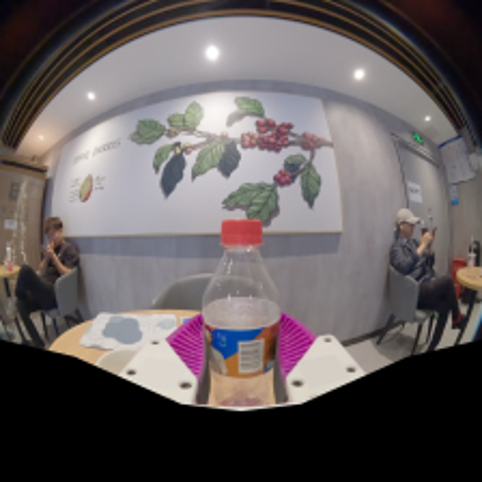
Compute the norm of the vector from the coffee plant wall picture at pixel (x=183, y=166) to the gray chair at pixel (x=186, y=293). 886 mm.
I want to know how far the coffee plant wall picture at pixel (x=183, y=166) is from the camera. 1264 mm.
